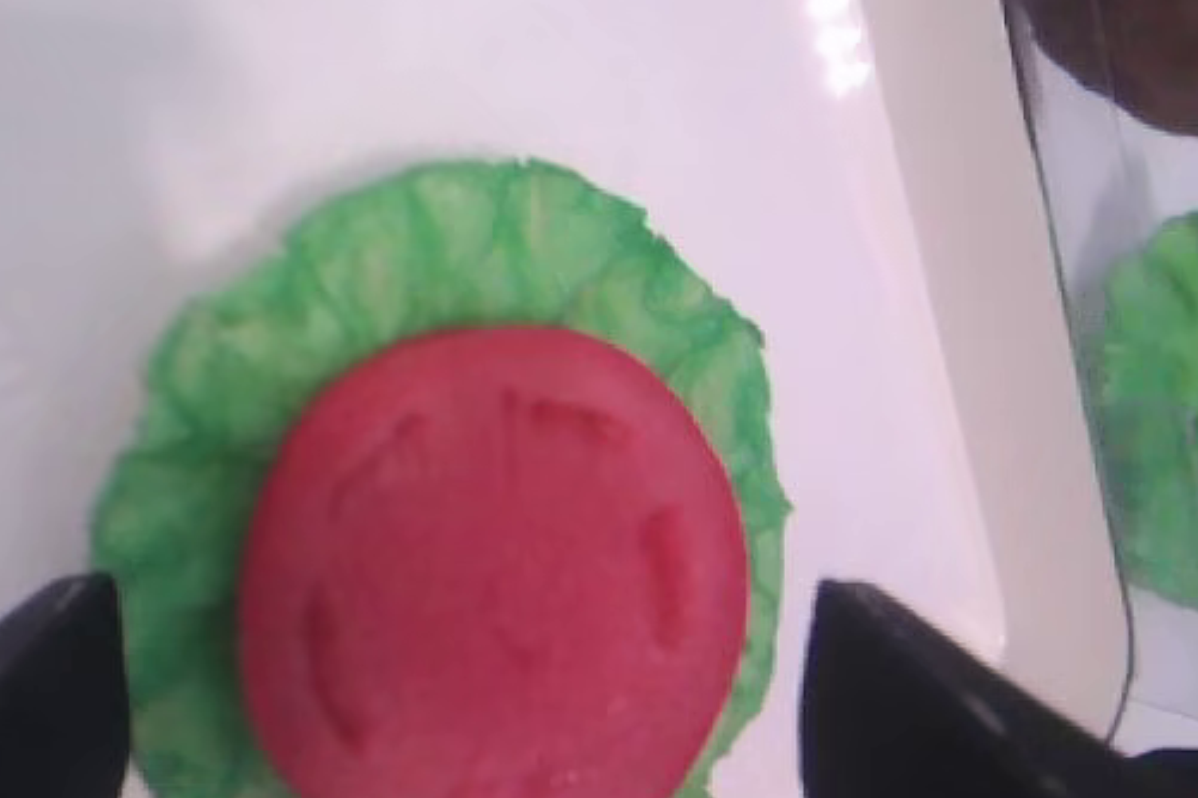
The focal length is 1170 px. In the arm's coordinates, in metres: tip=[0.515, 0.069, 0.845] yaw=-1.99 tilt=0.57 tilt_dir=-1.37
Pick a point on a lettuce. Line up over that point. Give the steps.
Lettuce: pixel (204, 553)
Spot straight below the gripper: (345, 558)
Offset right in the picture: about -0.014 m
Offset up in the picture: about -0.002 m
Picture right, in the arm's axes = (cos(yaw), sin(yaw)) = (cos(-1.99), sin(-1.99)) = (-0.407, -0.913)
Picture up, in the arm's axes = (-sin(yaw), cos(yaw)) = (0.913, -0.407)
Move = offset right * picture right + offset up * picture up = -0.014 * (-0.407, -0.913) + (-0.002) * (0.913, -0.407) = (0.004, 0.014) m
New position = tip + move = (0.515, 0.069) + (0.004, 0.014) = (0.519, 0.083) m
Length of the move = sqrt(0.004^2 + 0.014^2) = 0.015 m
Lined up before moving (within 0.02 m)? 0.015 < 0.02, so yes
